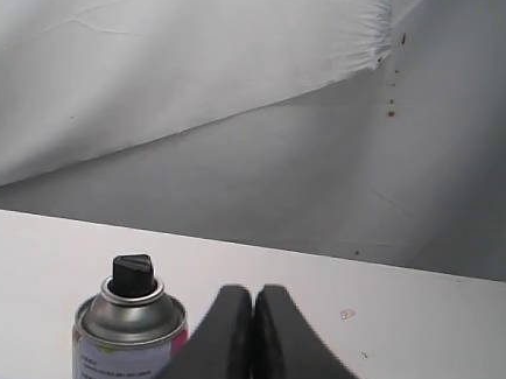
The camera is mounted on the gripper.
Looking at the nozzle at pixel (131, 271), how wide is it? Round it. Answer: approx. 2 cm
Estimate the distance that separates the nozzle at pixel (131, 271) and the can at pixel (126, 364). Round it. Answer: approx. 5 cm
